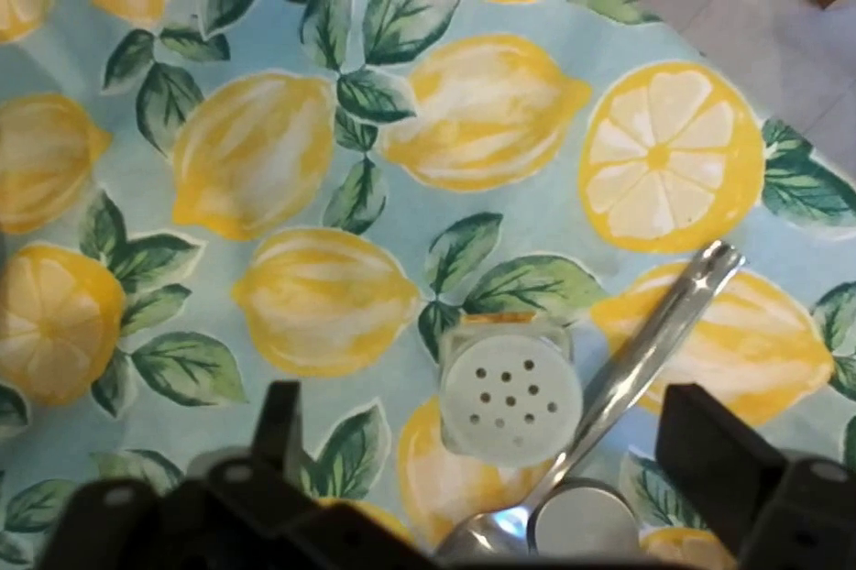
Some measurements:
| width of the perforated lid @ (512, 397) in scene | 3.9 centimeters |
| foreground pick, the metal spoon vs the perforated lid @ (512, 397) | the perforated lid |
